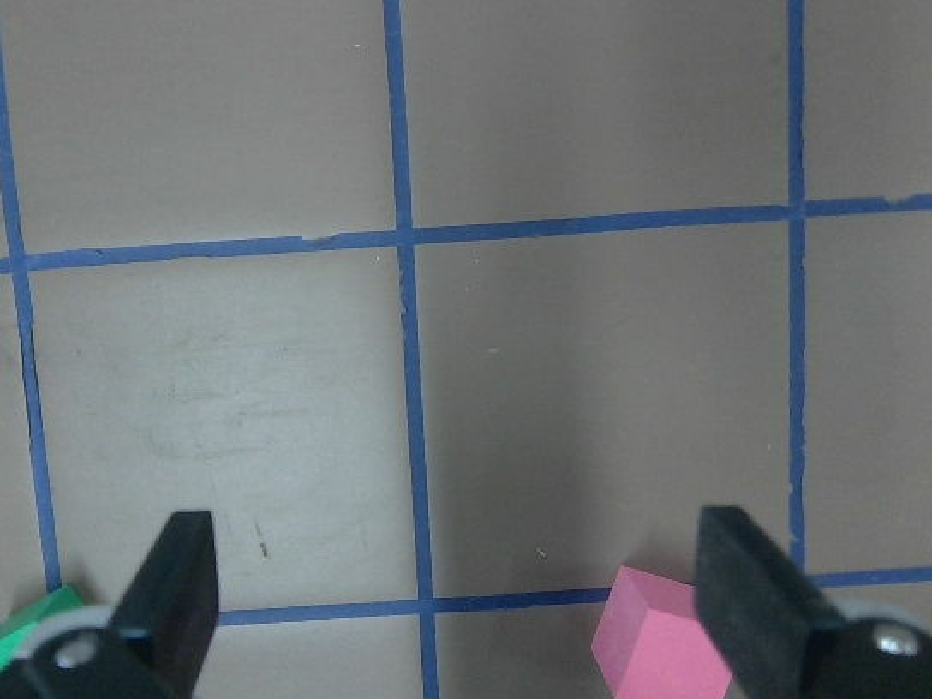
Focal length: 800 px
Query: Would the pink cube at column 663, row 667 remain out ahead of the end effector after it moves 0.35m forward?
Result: No
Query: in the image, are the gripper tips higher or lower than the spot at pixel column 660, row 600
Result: Higher
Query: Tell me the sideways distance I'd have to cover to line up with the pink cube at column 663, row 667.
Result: Right by 0.134m
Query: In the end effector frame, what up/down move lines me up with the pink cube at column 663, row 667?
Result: Down by 0.210m
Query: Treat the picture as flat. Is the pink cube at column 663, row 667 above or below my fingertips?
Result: Below
